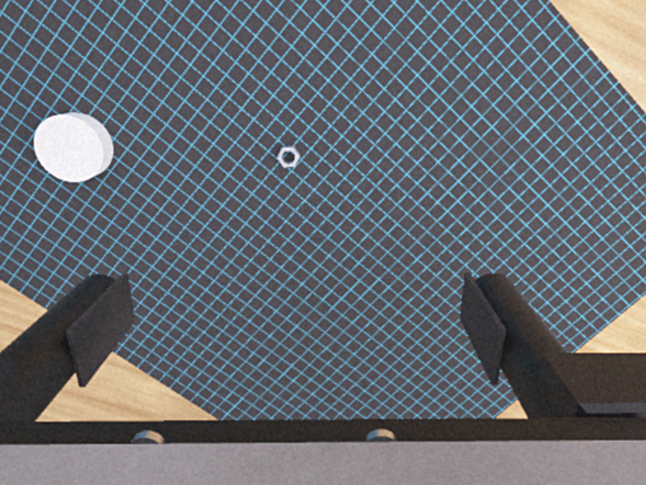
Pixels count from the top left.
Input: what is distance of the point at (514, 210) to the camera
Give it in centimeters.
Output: About 32cm.
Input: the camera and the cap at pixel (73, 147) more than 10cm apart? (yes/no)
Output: Yes.
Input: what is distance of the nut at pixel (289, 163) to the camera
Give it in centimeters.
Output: About 30cm.
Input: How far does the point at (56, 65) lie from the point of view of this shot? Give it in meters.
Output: About 0.29m.
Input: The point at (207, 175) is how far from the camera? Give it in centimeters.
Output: About 31cm.
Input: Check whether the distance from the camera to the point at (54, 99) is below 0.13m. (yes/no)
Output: No.
